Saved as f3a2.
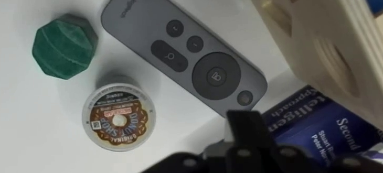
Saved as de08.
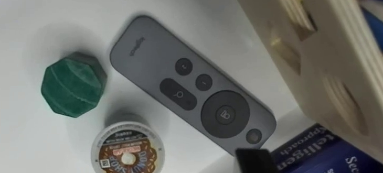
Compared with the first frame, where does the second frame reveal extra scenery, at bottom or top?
Top.
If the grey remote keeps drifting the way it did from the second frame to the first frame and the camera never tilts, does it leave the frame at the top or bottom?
Top.
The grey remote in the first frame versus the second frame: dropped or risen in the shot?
Risen.
